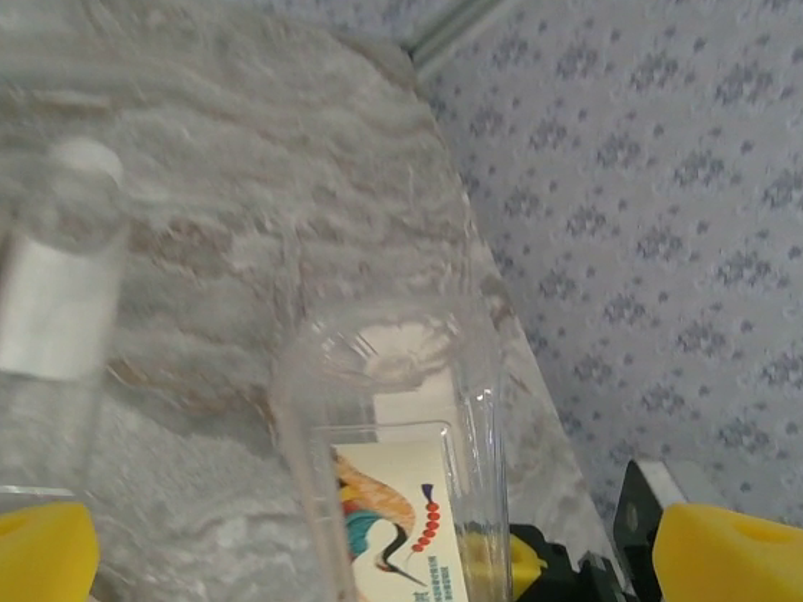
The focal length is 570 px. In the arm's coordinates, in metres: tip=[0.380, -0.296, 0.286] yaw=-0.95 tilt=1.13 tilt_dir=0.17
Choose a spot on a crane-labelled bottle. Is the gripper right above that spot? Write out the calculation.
Crane-labelled bottle: pixel (402, 539)
Where the gripper would land: (4, 596)
Gap right in the image ≈ 0.046 m
Gap up in the image ≈ 0.008 m
Image right, in the arm's axes = (cos(yaw), sin(yaw)) = (cos(-0.95), sin(-0.95)) = (0.582, -0.813)
Image up, in the arm's axes = (-sin(yaw), cos(yaw)) = (0.813, 0.582)
Move = gap right × image right + gap up × image up = 0.046 × (0.582, -0.813) + 0.008 × (0.813, 0.582) = (0.033, -0.033) m
Goal = tip + move = (0.380, -0.296) + (0.033, -0.033) = (0.413, -0.329) m
Length of the move = √(0.033² + (-0.033)²) = 0.047 m
Lined up (within 0.02 m)? 0.047 ≥ 0.02, so no
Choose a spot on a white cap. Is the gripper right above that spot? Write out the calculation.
White cap: pixel (88, 160)
Where the gripper would land: (4, 596)
Gap right in the image ≈ -0.030 m (as if seen from straight overhead; perspective puts the point's pixel right of the landing spot)
Gap up in the image ≈ 0.219 m
Image right, in the arm's axes = (cos(yaw), sin(yaw)) = (cos(-0.95), sin(-0.95)) = (0.582, -0.813)
Image up, in the arm's axes = (-sin(yaw), cos(yaw)) = (0.813, 0.582)
Move = gap right × image right + gap up × image up = -0.030 × (0.582, -0.813) + 0.219 × (0.813, 0.582) = (0.161, 0.152) m
Goal = tip + move = (0.380, -0.296) + (0.161, 0.152) = (0.541, -0.144) m
Length of the move = √(0.161² + 0.152²) = 0.221 m
Lined up (within 0.02 m)? 0.221 ≥ 0.02, so no
